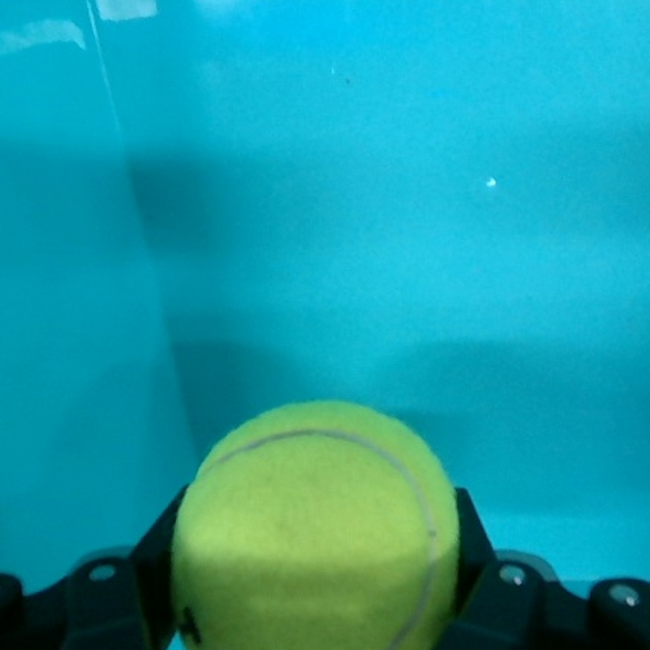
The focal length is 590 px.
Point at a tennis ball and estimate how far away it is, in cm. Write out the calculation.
Location: (314, 554)
Opposite edges: (175, 532), (458, 532)
Span in pixels = 458 - 175 = 283 px
Real span ≈ 5.6 cm
Distance from the camera = focal length × real span / span in pixels = 590 × 5.6 / 283 = 11.7 cm
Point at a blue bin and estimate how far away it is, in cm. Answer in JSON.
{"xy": [508, 190], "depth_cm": 17.9}
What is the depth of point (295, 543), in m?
0.108
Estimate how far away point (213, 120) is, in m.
0.180
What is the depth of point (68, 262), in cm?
15.3
